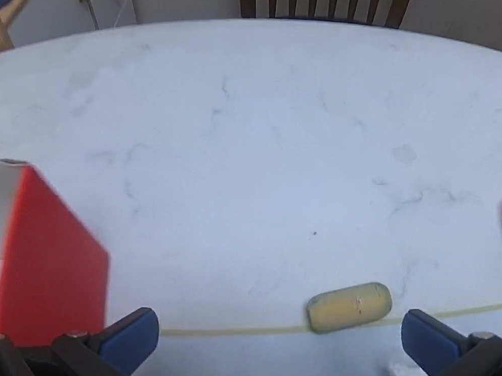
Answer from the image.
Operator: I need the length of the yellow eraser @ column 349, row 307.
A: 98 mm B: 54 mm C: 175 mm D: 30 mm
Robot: B
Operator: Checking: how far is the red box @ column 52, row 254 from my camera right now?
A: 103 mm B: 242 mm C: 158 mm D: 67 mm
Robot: C
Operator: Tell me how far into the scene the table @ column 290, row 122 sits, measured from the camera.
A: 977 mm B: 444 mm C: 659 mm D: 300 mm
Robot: D
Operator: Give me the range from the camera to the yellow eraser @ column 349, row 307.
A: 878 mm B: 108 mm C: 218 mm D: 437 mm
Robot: C
